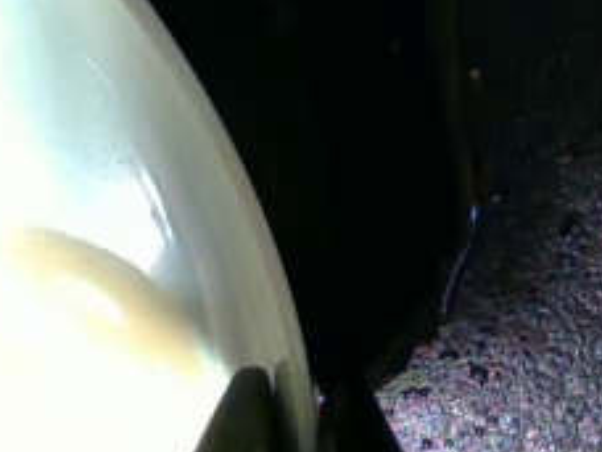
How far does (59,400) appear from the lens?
104mm

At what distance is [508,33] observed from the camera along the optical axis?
84mm

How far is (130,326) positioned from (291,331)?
0.018 meters

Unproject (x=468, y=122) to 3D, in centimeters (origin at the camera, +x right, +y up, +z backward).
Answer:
(1.7, 1.1, -8.9)

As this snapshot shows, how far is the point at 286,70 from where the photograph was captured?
88 millimetres

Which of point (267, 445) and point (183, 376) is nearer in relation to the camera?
point (267, 445)

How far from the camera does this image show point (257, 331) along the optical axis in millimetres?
97

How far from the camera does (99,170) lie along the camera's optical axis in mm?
92

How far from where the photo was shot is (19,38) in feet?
0.284

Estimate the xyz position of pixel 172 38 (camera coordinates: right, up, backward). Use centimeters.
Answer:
(-1.3, 1.9, -8.5)

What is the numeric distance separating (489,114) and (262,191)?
2.5 cm

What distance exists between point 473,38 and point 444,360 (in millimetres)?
37

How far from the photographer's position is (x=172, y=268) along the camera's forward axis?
95 millimetres

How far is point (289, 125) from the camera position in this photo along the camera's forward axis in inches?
3.59

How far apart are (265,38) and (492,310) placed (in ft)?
0.129

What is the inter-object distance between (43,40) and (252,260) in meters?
0.032

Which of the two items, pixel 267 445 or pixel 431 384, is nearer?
pixel 267 445

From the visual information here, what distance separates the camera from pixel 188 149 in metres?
0.090

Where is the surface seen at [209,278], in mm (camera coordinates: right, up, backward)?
(-10, -6, -96)
